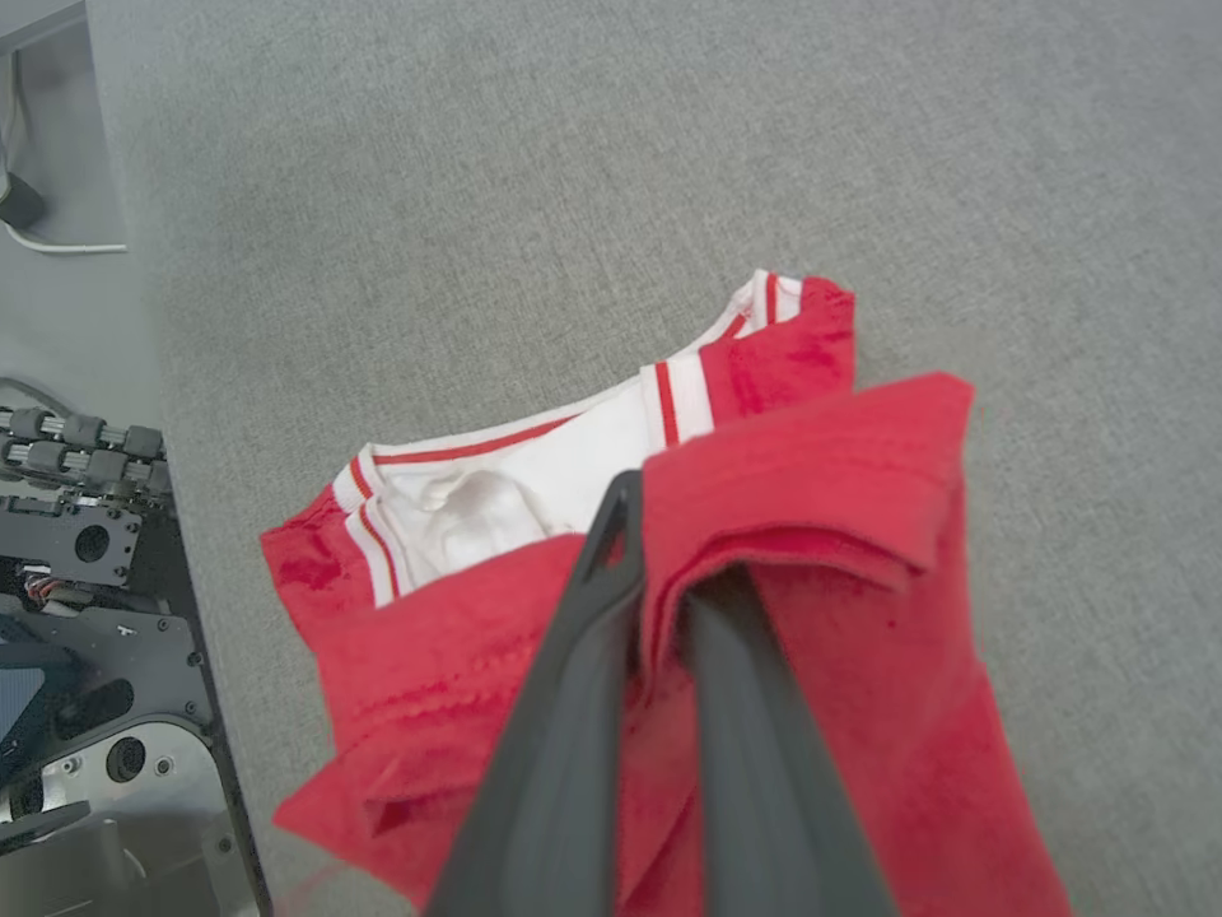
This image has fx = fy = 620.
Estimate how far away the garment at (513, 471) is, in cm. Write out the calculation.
Real size ≈ 19.1 cm
Edges: (274, 579), (852, 319)
Size in the image = √((852 − 274)² + (579 − 319)²) = 634 px
Distance from the camera = focal length × real size ÷ size in the image = 620 × 19.1 ÷ 634 = 18.7 cm
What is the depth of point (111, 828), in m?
0.331
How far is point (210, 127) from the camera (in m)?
0.256
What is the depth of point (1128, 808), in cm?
16.2
